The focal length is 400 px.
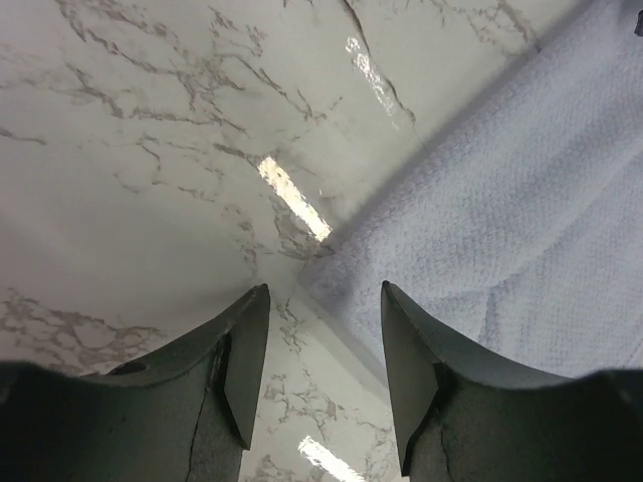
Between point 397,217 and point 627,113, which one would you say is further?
point 627,113

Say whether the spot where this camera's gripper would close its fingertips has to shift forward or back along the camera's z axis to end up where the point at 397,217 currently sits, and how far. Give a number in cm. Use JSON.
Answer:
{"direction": "forward", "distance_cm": 2.1}

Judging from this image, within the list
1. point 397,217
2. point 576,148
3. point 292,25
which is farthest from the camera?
point 576,148

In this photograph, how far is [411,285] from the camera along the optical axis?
179 mm

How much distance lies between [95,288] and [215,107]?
0.072 metres

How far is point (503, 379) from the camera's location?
0.067 metres

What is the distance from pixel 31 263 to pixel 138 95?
61 mm

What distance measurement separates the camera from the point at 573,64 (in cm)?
20.2

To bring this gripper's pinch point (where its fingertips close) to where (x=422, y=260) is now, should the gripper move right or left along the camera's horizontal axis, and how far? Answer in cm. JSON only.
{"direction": "right", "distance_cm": 4.5}

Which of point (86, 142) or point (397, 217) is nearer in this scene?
point (86, 142)

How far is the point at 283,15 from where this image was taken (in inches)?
5.44

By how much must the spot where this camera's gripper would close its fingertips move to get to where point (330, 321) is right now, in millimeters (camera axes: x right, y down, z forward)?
(3, 16, 21)

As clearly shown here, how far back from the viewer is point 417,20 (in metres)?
0.163

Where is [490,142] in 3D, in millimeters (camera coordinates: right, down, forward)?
(77, -47, 185)

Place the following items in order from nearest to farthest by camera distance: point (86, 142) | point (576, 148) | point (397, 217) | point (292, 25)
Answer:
point (86, 142) < point (292, 25) < point (397, 217) < point (576, 148)

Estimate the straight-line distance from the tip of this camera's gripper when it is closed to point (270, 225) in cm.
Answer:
3.2

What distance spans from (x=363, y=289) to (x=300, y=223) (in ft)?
0.136

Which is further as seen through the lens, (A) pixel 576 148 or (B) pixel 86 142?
(A) pixel 576 148

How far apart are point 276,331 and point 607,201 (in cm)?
21.0

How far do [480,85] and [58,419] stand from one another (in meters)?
0.198

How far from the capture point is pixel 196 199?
137mm

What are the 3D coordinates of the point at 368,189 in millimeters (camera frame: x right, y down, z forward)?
(17, -23, 167)

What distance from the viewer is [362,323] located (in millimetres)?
177

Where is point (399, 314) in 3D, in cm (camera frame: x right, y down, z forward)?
(2.1, 2.1, 11.4)

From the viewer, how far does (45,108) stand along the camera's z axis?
11.3 cm

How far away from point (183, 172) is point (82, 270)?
0.147ft

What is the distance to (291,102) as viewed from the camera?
0.477 feet
